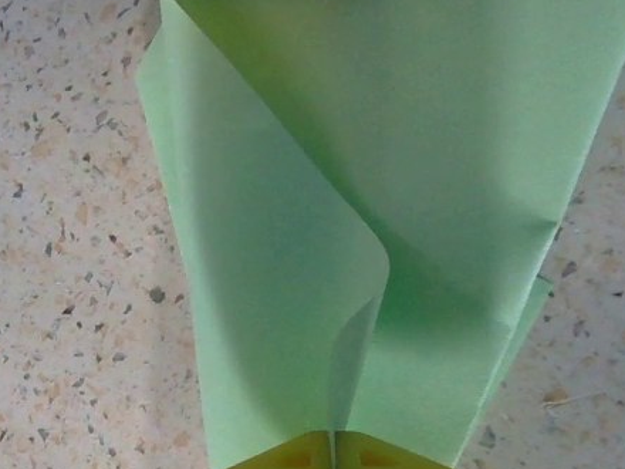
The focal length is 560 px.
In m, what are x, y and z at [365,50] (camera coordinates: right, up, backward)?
(0.010, 0.034, -0.103)

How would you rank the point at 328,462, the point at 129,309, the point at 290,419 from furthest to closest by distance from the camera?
1. the point at 129,309
2. the point at 290,419
3. the point at 328,462

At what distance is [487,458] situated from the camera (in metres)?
0.097

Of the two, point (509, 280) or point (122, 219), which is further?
point (122, 219)

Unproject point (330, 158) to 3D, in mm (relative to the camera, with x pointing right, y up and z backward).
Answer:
(3, 14, -102)

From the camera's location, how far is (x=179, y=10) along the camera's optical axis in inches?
4.44

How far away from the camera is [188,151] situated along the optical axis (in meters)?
0.110

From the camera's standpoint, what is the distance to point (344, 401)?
3.74 inches

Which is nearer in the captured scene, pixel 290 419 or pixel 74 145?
pixel 290 419

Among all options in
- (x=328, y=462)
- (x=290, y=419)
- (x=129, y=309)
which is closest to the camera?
(x=328, y=462)

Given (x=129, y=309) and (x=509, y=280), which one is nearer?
(x=509, y=280)

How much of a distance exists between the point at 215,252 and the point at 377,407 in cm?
4.1

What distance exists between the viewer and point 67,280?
12.8 cm

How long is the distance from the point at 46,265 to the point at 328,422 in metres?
0.078

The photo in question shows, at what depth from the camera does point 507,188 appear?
0.307ft

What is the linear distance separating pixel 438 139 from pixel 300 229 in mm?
29

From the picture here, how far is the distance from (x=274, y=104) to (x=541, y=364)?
68mm

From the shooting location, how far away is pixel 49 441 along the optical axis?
0.124 meters

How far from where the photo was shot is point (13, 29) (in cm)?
14.2

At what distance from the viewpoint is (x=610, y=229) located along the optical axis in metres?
0.096

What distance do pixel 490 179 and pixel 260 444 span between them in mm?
63

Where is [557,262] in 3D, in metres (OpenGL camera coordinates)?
(0.044, -0.005, -0.098)

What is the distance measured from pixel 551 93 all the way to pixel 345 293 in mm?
49
